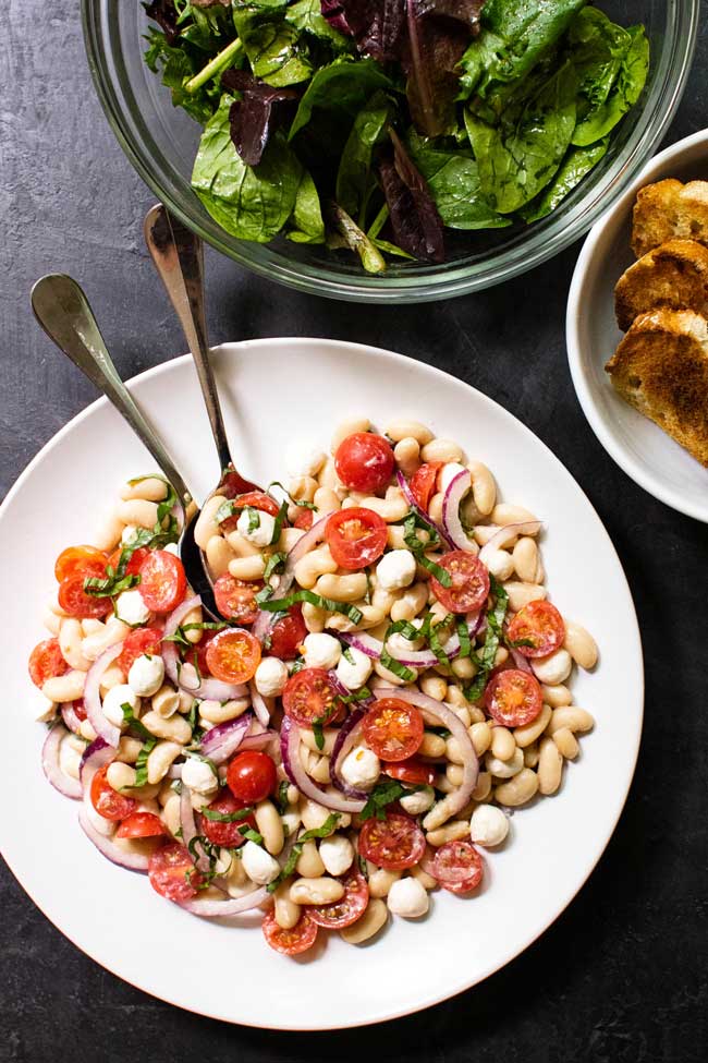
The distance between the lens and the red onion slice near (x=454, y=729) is 58 centimetres.
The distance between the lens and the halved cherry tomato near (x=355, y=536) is 59 centimetres.
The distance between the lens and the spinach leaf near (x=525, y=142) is 53 centimetres.
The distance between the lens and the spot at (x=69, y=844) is 62 centimetres.
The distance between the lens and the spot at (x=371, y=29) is 50 centimetres.
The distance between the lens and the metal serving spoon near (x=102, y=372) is 60 centimetres.
